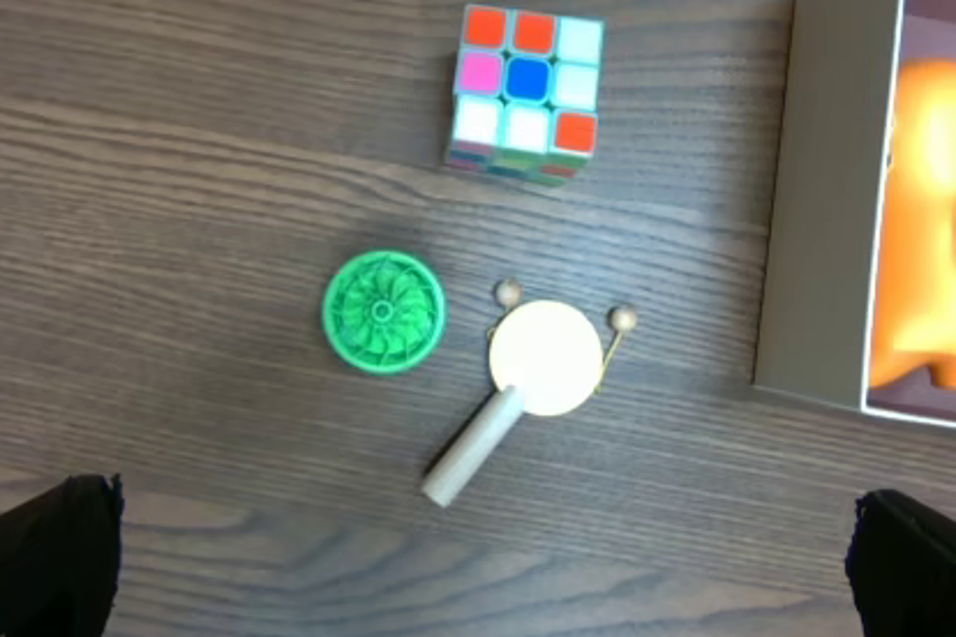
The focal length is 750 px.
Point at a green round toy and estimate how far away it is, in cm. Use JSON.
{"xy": [386, 296], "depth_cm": 31.6}
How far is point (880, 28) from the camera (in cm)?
27.7
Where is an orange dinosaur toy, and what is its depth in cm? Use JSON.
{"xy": [952, 238], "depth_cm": 29.0}
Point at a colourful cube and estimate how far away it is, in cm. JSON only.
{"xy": [525, 128], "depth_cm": 29.1}
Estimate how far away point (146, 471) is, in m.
0.33
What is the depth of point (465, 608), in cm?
32.9
